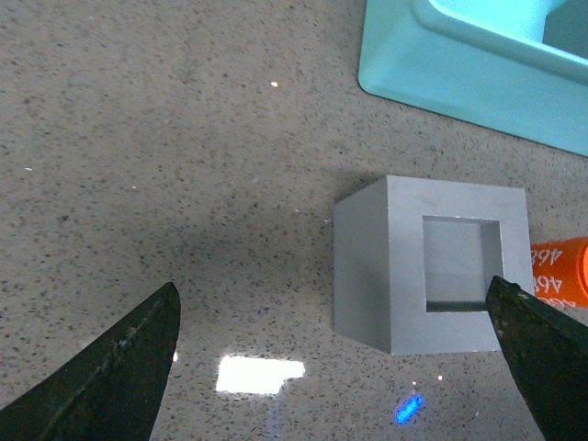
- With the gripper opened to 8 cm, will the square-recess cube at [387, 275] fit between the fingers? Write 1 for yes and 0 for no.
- 0
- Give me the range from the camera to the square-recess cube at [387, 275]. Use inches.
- 7.2 in
